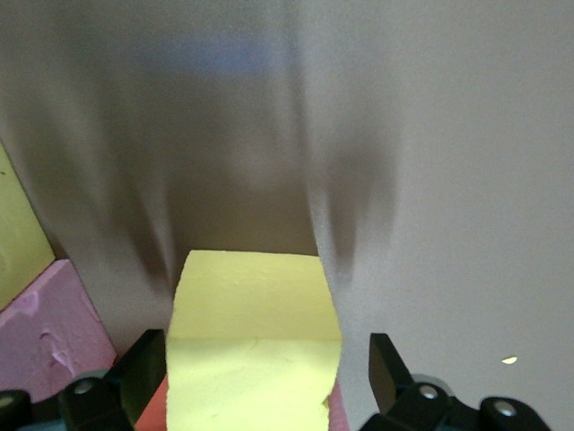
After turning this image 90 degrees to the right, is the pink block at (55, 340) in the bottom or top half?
top
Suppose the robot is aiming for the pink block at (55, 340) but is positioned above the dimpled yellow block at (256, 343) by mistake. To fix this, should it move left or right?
left
